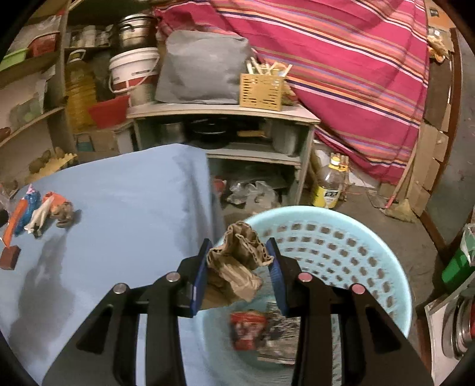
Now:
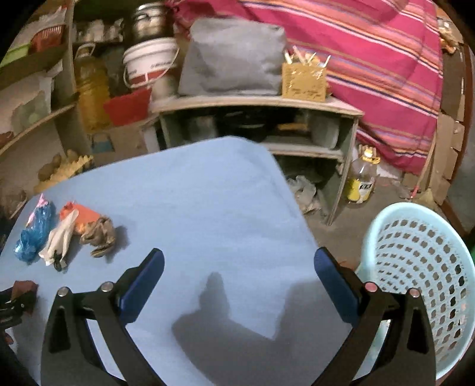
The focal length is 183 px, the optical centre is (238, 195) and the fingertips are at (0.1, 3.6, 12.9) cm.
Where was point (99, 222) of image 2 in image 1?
[63, 205]
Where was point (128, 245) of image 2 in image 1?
[79, 221]
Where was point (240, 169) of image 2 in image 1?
[166, 173]
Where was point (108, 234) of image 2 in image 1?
[67, 212]
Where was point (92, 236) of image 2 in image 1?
[57, 213]
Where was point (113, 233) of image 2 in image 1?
[71, 212]
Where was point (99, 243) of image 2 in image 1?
[62, 218]
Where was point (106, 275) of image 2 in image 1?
[63, 239]
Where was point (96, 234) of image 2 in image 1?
[60, 212]
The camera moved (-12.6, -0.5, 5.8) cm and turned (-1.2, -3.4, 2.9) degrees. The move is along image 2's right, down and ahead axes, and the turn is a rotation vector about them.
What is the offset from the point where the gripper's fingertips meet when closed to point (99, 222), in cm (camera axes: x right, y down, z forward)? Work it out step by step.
In image 1: (63, 205)
Lens distortion: too large to triangulate
Depth ≈ 17.0 cm
Right of the camera ≈ -16.7 cm
Down from the camera ≈ 3.3 cm
From the fingertips = (right, down, depth) − fingertips = (-16.7, 3.3, 17.0) − (0.1, 3.6, 12.9) = (-16.8, -0.3, 4.1) cm
If I closed now, would that point be between the fingertips? no
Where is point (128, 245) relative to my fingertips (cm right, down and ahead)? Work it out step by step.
In image 1: (79, 221)
Lens distortion: too large to triangulate
Depth ≈ 18.5 cm
Right of the camera ≈ -13.3 cm
Down from the camera ≈ 6.0 cm
From the fingertips = (right, down, depth) − fingertips = (-13.3, 6.0, 18.5) − (0.1, 3.6, 12.9) = (-13.4, 2.4, 5.6) cm
If I closed now, would that point be between the fingertips? no
